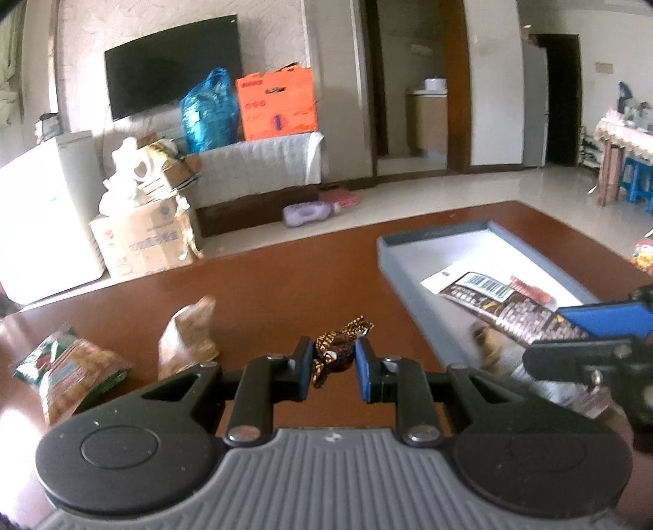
1. Of the two, the grey tray at <411, 285> and the tan crumpled bag at <189, 337>, which one is farther back? Reply in plain English.
The grey tray is the farther one.
2. So how far is the grey tray at <411, 285> from pixel <436, 19> in feet? Reply in plain English.
Roughly 13.9 ft.
3. Determine whether pixel <218, 121> or pixel <593, 245> is closer to the camera. Reply in plain English.
That's pixel <593, 245>.
4. What's the camera's distance to pixel <436, 19> in feet? Reply in plain English.
About 9.0 ft from the camera.
5. Depth to pixel <89, 219>, please. Report lengths in feet. Reply in plain English.
4.2 ft or so.
